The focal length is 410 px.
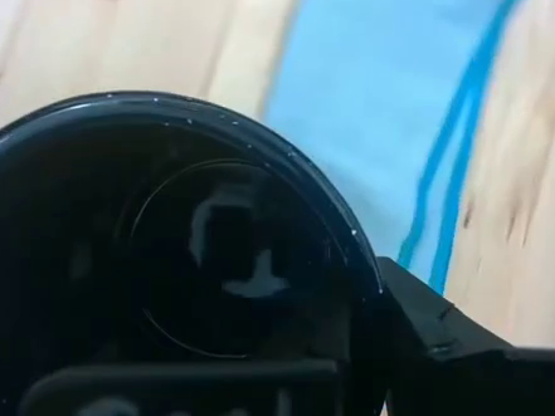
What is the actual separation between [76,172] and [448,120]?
0.157 m

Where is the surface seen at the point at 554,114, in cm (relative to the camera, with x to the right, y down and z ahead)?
(15.4, -5.2, 21.2)

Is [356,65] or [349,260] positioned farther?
[356,65]

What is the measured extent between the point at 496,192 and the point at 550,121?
5.3cm

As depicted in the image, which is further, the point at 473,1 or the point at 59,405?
the point at 473,1

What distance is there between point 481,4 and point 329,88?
3.28 inches

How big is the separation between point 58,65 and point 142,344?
4.63 inches

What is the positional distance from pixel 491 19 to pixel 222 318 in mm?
189

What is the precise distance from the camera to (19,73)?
6.74 inches

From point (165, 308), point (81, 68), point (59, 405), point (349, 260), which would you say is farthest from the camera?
point (81, 68)

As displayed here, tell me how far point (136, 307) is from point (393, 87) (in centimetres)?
13.9

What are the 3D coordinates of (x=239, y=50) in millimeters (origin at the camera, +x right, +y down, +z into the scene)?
(-17, -71, 184)

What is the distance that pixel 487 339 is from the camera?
0.203 ft

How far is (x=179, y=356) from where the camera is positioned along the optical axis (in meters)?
0.146

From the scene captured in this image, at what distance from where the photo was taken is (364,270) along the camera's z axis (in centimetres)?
8.4

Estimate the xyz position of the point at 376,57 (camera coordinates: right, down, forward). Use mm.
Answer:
(45, -68, 178)

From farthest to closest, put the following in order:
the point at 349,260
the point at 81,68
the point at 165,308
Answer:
the point at 81,68
the point at 165,308
the point at 349,260

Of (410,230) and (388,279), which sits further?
(410,230)

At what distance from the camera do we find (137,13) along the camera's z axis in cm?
17.7

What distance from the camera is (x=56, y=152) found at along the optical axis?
0.094 metres

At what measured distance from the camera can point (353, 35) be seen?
17.7 centimetres

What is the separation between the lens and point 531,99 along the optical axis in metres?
0.209

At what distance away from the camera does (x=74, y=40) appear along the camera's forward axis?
17.4 cm
